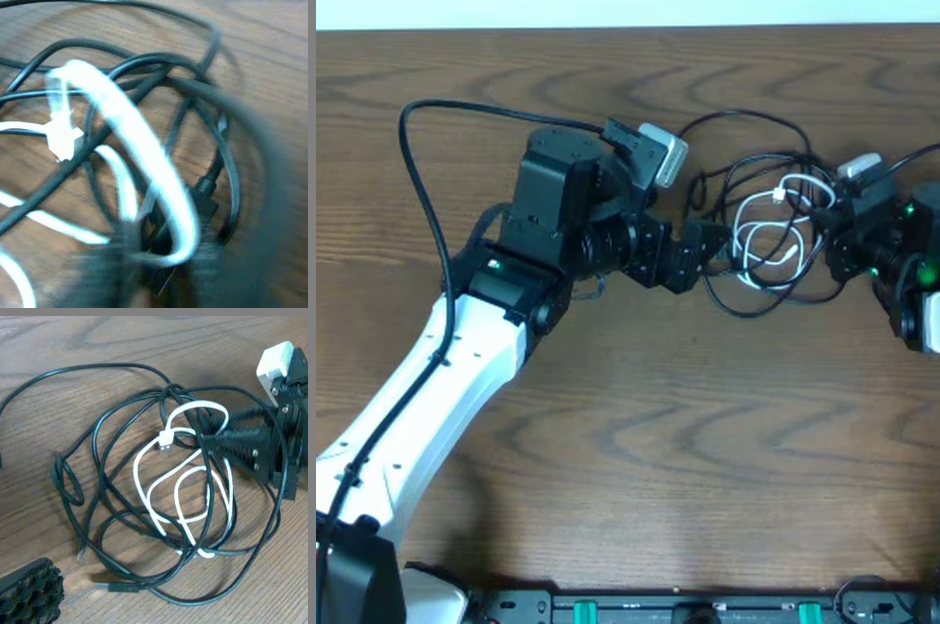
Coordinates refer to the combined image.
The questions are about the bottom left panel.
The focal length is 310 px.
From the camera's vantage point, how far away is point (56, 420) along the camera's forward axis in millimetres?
339

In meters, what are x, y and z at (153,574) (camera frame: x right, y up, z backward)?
(0.001, -0.094, -0.286)

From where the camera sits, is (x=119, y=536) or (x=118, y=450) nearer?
(x=119, y=536)

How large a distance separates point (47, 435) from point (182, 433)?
13.8cm

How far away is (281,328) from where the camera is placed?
1.646ft

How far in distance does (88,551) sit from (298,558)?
8.51 inches

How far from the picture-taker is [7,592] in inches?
3.18

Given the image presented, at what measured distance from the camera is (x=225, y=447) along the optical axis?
1.039 feet

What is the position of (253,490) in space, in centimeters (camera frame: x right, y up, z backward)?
(11.5, -2.4, -34.7)

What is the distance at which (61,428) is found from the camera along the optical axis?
0.34 meters

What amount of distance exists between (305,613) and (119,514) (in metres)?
0.21

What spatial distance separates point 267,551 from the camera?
31.6 centimetres

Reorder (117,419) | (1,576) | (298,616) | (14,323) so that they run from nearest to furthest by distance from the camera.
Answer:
(1,576) → (298,616) → (117,419) → (14,323)

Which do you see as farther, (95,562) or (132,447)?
(132,447)

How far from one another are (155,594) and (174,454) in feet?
0.48

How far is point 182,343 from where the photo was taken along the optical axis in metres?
0.43

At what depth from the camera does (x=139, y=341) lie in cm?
41.4
